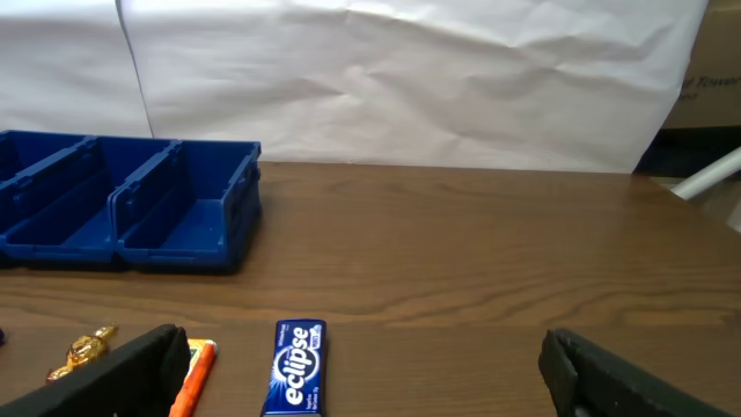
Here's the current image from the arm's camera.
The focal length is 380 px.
Q1. which object is farther from the fingertips, the blue tray at (147, 202) or the gold candy? just the name please.
A1. The blue tray.

Q2. So to get the blue pack to the blue tray at (147, 202), are we moving it closer to the camera or farther from the camera?
A2. Farther.

Q3. Judging by the photo, is the blue pack more to the left or more to the right than the gold candy?
A3. Right.

